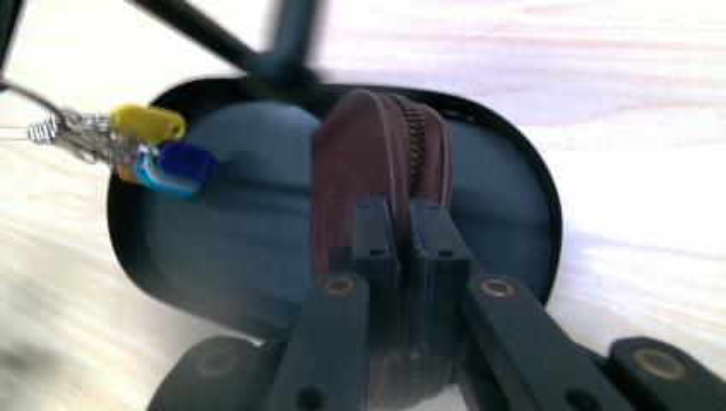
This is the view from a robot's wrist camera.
depth order point 463,269 vs the tray at pixel 514,213 - farther - the tray at pixel 514,213
tags position in the image - 161,154
Euclidean point 622,336–point 293,303 - 179 mm
point 314,387 observed depth - 50 mm
